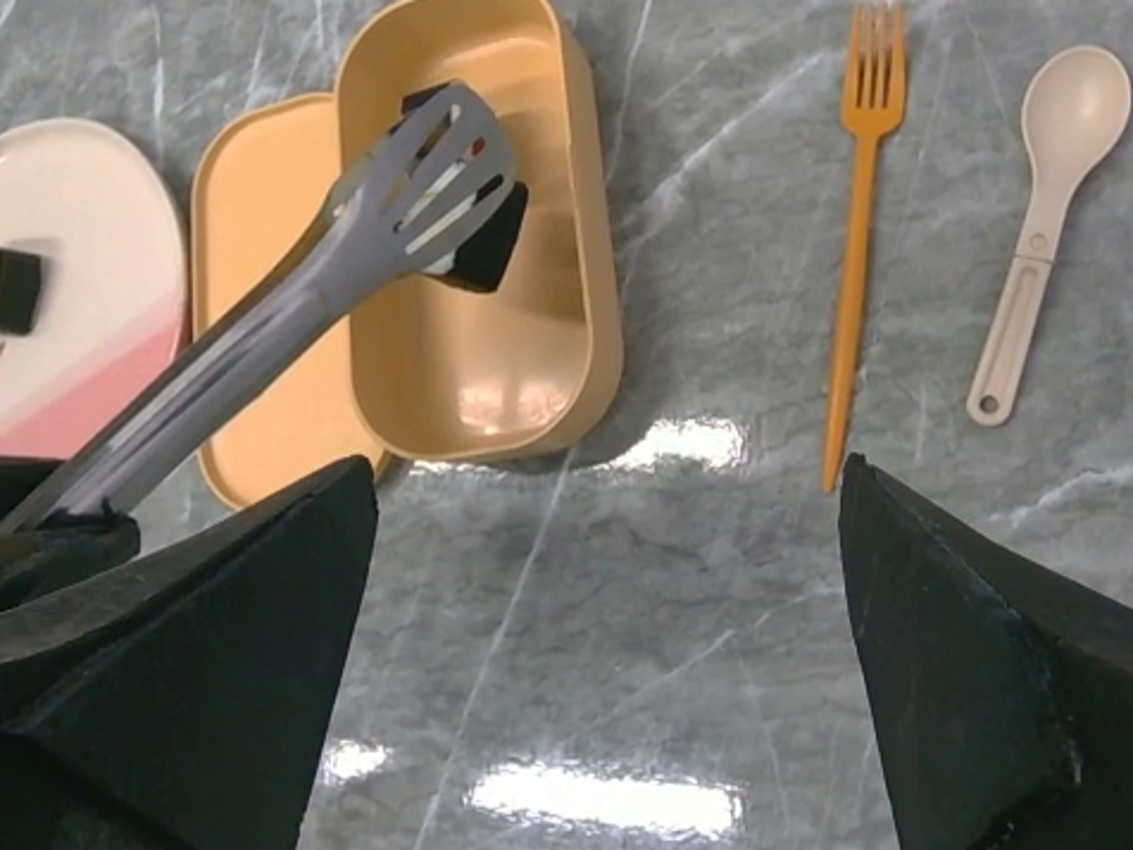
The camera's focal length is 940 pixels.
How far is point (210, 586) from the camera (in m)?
0.09
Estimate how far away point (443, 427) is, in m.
0.38
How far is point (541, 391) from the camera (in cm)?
37.4
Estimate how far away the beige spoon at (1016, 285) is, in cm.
32.1
